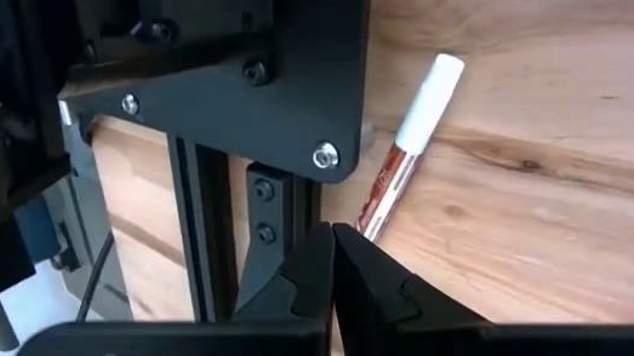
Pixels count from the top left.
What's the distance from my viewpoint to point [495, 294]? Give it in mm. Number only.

143

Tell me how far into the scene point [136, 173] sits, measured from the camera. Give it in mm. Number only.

246

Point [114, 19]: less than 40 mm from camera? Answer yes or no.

No

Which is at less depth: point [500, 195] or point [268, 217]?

point [500, 195]

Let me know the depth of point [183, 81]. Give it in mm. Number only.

146

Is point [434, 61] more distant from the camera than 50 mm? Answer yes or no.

Yes

